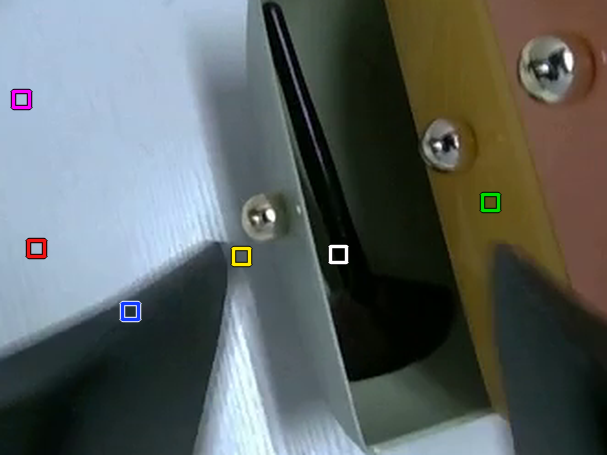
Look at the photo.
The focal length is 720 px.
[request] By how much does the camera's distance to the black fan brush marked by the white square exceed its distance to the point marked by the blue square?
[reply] 24.4 cm
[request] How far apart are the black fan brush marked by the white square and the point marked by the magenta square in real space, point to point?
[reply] 18.2 cm
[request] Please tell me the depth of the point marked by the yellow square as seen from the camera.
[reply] 38.7 cm
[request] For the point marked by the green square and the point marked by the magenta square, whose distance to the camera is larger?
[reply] the point marked by the magenta square
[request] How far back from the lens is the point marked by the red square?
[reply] 36.8 cm
